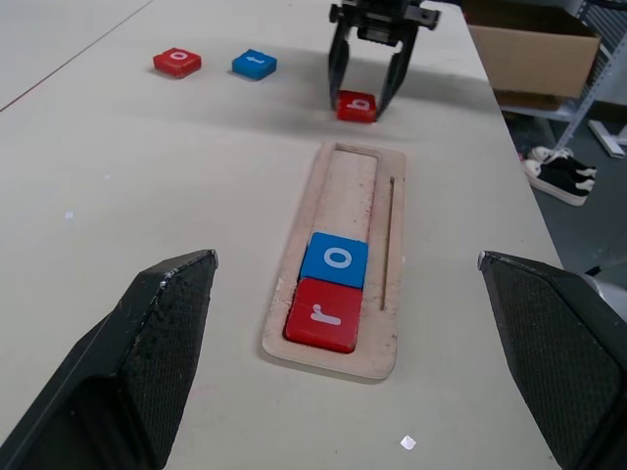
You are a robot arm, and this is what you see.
**Question:** Depth reading at pixel 339,157 in meters?
**Answer:** ~0.268 m

**Question:** Is pixel 280,313 in front of pixel 299,167, as seen from the camera? (Y/N)
**Answer:** Y

**Question:** Depth of pixel 117,274 from the viewer in meters?
**Answer:** ~0.190 m

**Question:** Distance from camera: which is greater, pixel 371,178 or pixel 389,126?
**Answer:** pixel 389,126

**Question:** Please report the distance between the lens and pixel 272,261. (in meters)
**Answer:** ~0.204 m

**Question:** Kindly provide the distance between pixel 389,126 and pixel 272,261. (in meters)
**Answer:** ~0.169 m

